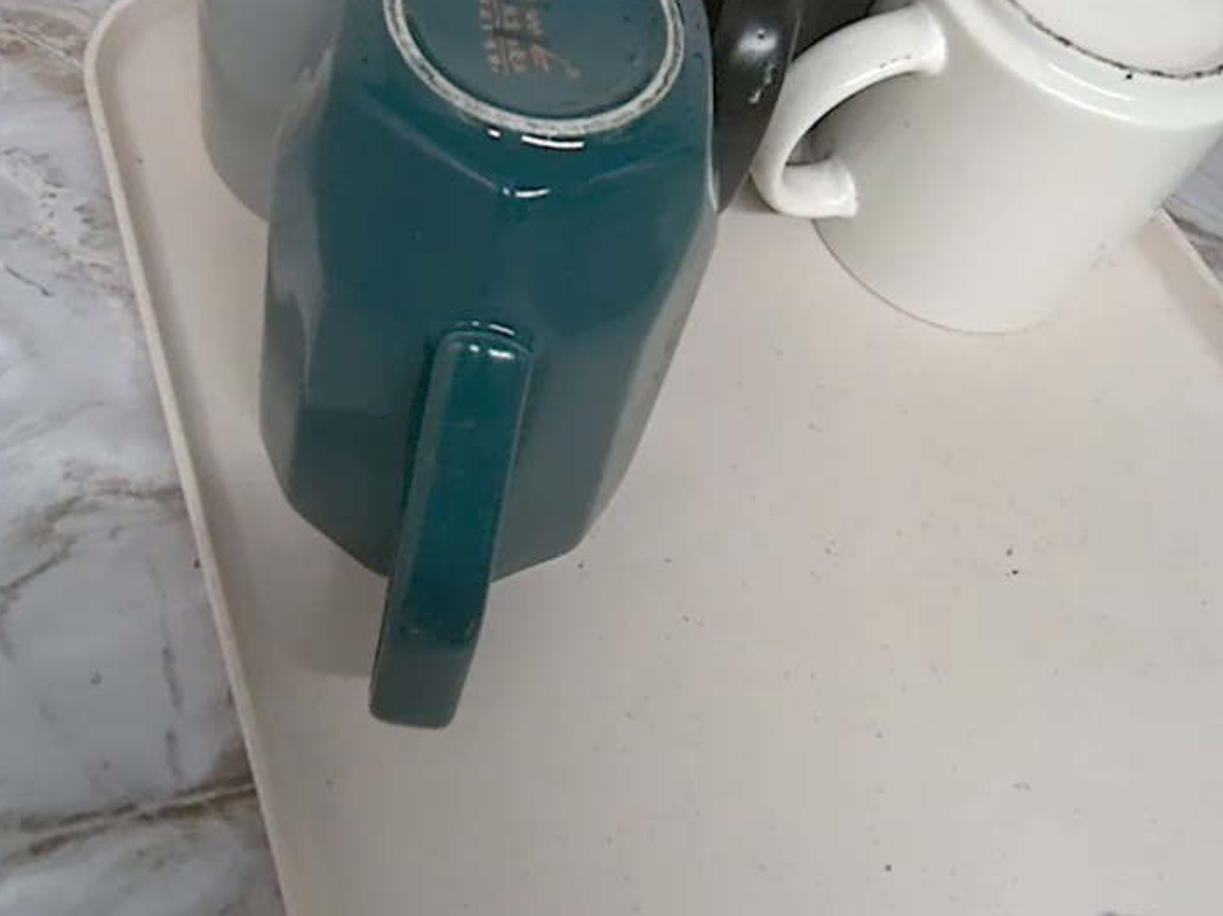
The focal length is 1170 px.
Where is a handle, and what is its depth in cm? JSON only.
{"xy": [482, 369], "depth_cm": 17.6}
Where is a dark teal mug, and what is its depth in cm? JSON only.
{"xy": [492, 203], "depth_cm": 16.6}
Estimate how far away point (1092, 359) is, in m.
0.30
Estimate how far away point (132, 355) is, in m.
0.26
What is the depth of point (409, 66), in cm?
16.6
